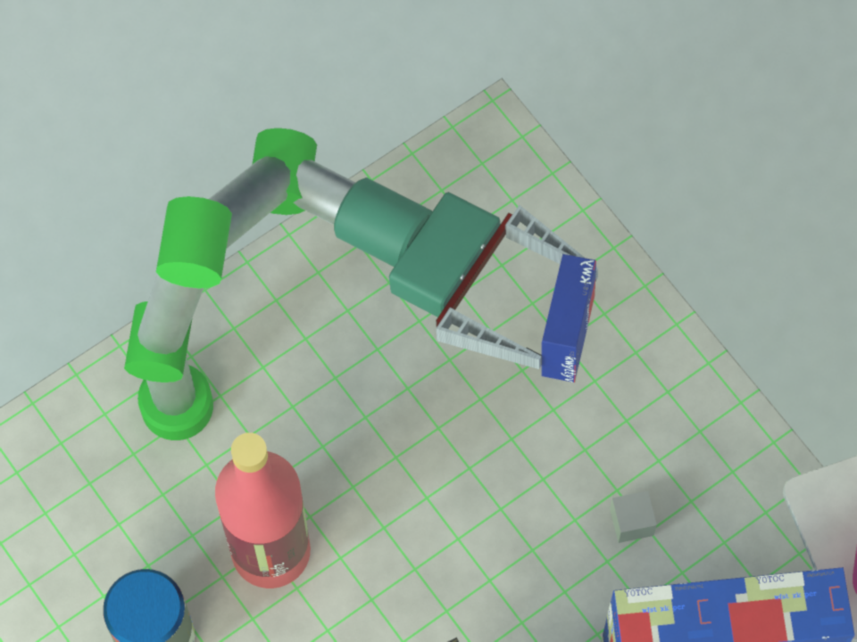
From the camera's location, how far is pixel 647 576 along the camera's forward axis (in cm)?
238.2

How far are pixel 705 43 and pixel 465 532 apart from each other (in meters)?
1.32

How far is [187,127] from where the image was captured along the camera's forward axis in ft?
11.40

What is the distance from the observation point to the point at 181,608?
226.0cm

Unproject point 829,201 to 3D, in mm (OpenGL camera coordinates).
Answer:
(549, 163, -3429)

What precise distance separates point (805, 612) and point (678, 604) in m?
0.10

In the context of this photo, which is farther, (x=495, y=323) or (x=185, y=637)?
(x=495, y=323)

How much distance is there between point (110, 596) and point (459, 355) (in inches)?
17.07

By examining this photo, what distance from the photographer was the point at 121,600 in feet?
7.42

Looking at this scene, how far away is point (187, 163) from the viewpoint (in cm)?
345.4

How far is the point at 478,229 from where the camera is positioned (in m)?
2.13

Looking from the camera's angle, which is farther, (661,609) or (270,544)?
(270,544)

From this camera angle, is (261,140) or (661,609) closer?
(661,609)

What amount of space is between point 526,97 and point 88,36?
2.040ft

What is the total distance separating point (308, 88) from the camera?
3.50 metres

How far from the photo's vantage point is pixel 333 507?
240.8cm

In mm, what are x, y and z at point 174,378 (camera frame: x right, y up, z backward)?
(-231, -52, -2279)

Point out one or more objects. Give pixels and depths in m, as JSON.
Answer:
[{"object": "bottle", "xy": [262, 514], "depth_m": 2.190}]
